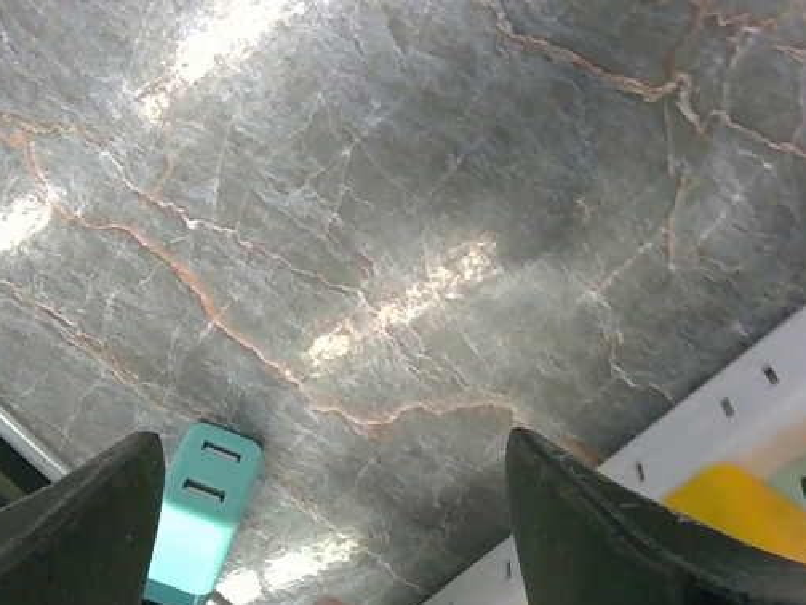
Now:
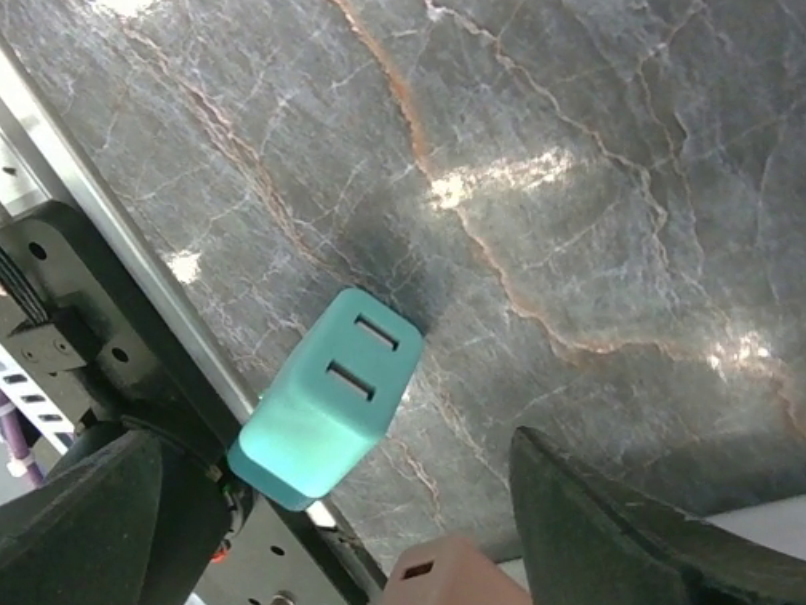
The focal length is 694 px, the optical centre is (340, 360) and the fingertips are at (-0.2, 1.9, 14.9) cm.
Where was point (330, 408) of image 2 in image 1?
[190, 512]
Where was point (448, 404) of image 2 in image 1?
[300, 497]
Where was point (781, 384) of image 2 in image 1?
[511, 411]
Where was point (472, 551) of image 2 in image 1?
out of view
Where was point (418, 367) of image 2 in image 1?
[264, 472]
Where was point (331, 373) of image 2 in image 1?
[188, 488]
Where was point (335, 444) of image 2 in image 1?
[202, 538]
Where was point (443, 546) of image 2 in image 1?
out of view
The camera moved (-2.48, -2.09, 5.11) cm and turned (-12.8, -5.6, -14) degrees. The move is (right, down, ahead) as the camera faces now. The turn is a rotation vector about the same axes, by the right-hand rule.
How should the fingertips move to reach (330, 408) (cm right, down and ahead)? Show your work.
Match in image 1: (190, 512)
Lens distortion: small
With the camera's turn undone = (190, 512) rotated by (12.8, 5.6, 14) degrees = (249, 324)
Parallax in y = 324 - 408 = -84 px
Pixels from centre = 324 - 360 = -36 px
Depth = (focal length × move down - pixels from centre × move ahead) / parallax = (694 × (-2.09) - (-36) × 5.11) / (-84) = (-1450.46 - (-183.96)) / (-84) = -1266.5 / (-84) = 15.1 cm
Right of the camera = (x - centre x) × depth / focal length = (330 - 340) × 15.1 / 694 = -0.2 cm
Down from the camera = (y - centre y) × depth / focal length = (408 - 360) × 15.1 / 694 = 1.0 cm
From the fingertips = (right, down, depth) - fingertips = (-0.2, 1.0, 15.1) - (-0.2, 1.9, 14.9) = (0.0, -0.9, 0.2) cm
Is that point where the fingertips would close? maybe
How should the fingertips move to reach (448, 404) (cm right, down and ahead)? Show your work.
Match in image 1: (300, 497)
Lens distortion: small
With the camera's turn undone = (300, 497) rotated by (12.8, 5.6, 14) degrees = (355, 336)
Parallax in x = 355 - 448 = -93 px
Pixels from centre = 355 - 340 = 15 px
Depth = (focal length × move right - pixels from centre × move ahead) / parallax = (694 × (-2.48) - 15 × 5.11) / (-93) = (-1721.12 - 76.65) / (-93) = -1797.77 / (-93) = 19.3 cm
Right of the camera = (x - centre x) × depth / focal length = (448 - 340) × 19.3 / 694 = 3.0 cm
Down from the camera = (y - centre y) × depth / focal length = (404 - 360) × 19.3 / 694 = 1.2 cm
From the fingertips = (right, down, depth) - fingertips = (3.0, 1.2, 19.3) - (-0.2, 1.9, 14.9) = (3.2, -0.7, 4.4) cm
Is that point where the fingertips would close? no
